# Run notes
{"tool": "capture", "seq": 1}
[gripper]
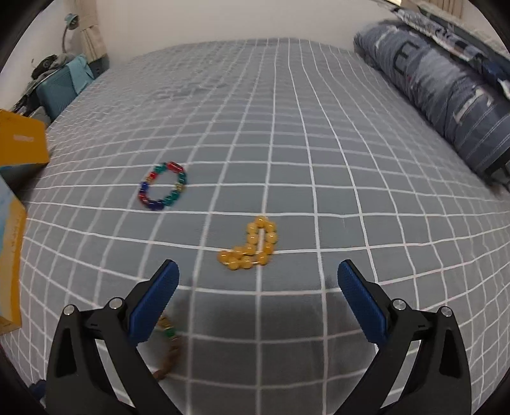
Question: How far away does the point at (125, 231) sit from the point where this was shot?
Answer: About 164 millimetres.

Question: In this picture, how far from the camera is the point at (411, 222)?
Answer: About 176 millimetres.

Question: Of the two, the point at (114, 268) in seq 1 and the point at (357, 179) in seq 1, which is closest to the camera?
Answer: The point at (114, 268) in seq 1.

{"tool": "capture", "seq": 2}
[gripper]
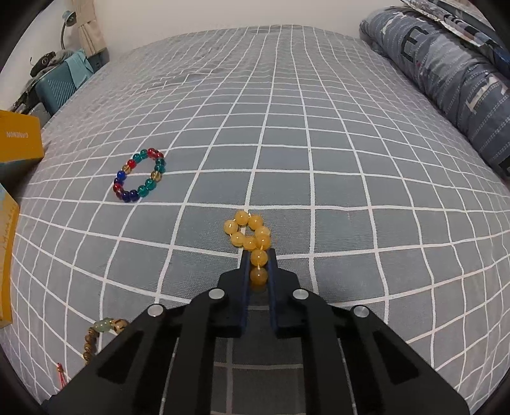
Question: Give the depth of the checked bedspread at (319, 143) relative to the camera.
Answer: About 192 millimetres.

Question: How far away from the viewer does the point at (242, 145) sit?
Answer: About 191 millimetres.

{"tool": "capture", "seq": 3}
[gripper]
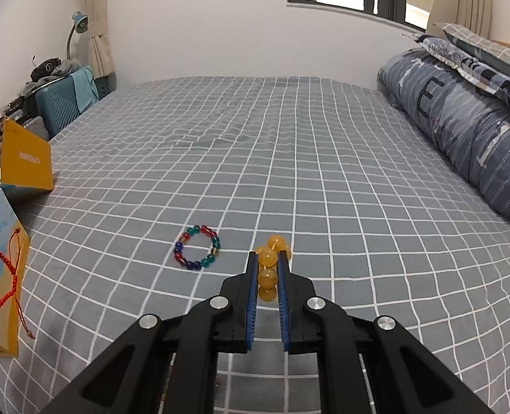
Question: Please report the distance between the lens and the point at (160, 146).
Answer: About 535 millimetres.

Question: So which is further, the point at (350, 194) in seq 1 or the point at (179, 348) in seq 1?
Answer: The point at (350, 194) in seq 1.

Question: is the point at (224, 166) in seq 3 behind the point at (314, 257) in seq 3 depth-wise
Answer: Yes.

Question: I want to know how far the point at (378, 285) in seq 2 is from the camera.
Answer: About 107 millimetres.

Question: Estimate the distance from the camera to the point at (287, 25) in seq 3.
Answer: About 774 millimetres.

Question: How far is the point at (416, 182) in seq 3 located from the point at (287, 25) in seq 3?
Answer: About 876 millimetres.

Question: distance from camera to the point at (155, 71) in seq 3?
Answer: About 965 millimetres.

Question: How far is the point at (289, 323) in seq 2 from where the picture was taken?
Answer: About 65 millimetres.

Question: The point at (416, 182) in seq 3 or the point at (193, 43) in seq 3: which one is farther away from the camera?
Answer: The point at (193, 43) in seq 3.

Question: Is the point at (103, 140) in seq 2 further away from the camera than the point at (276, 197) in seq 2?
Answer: Yes.

